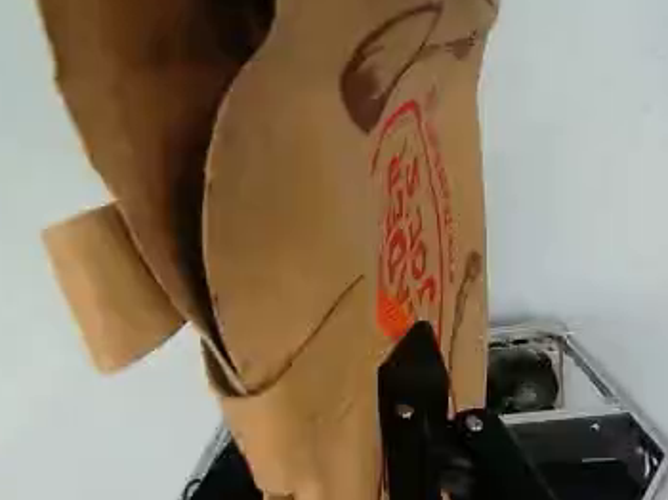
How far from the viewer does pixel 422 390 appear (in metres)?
0.143

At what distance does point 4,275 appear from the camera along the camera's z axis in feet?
3.021

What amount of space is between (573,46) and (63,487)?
1.342 metres

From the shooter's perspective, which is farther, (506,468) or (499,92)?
(499,92)

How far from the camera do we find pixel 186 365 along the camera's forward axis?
939 millimetres

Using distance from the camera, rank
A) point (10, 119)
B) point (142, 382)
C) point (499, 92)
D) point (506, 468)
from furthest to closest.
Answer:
point (142, 382)
point (10, 119)
point (499, 92)
point (506, 468)

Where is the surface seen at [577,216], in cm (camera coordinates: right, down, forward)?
(43.8, -6.0, 78.8)

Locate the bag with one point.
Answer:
(344,165)

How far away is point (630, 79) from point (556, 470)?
62.9cm

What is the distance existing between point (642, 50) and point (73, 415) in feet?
4.194

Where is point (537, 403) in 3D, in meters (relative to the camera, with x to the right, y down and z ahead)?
(0.328, 0.248, 0.723)

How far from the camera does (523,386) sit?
28.46 inches

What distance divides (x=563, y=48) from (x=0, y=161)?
101.1 centimetres

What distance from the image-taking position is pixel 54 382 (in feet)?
3.196

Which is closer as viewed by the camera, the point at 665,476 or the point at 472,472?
the point at 472,472

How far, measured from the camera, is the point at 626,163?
757mm

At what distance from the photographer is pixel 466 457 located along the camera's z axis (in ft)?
0.392

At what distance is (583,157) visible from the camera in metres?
0.762
